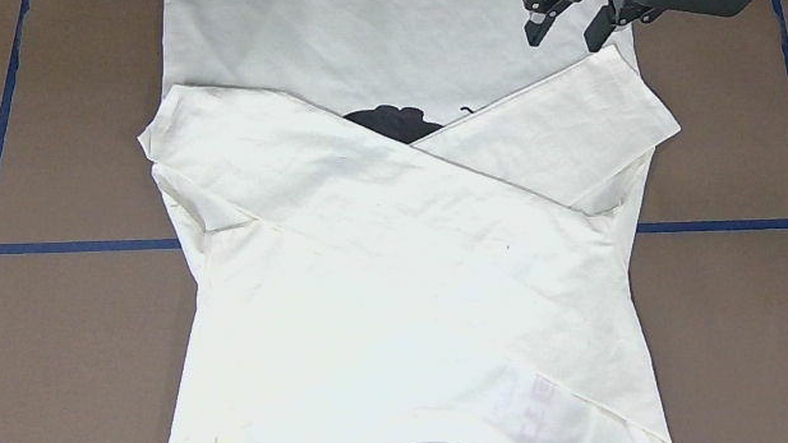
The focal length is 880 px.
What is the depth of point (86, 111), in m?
0.874
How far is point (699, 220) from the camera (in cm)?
85.2
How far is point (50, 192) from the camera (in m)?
0.839
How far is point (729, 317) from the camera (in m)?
0.815
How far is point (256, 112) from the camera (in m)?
0.867
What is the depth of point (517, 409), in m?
0.771
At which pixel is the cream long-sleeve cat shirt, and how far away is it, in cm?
(402, 263), 81.6 cm
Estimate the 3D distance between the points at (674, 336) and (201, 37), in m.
0.553
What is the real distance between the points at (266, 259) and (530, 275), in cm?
24.4
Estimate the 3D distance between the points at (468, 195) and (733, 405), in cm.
30.4
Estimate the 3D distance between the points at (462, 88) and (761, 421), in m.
0.416
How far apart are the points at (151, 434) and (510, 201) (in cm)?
37.5
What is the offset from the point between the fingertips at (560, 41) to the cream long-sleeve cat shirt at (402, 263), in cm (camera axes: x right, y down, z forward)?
-13.7, 19.8, 8.8
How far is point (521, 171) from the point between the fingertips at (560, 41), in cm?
18.1
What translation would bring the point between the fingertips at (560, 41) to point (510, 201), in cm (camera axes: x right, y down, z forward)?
-3.6, 14.2, 11.4
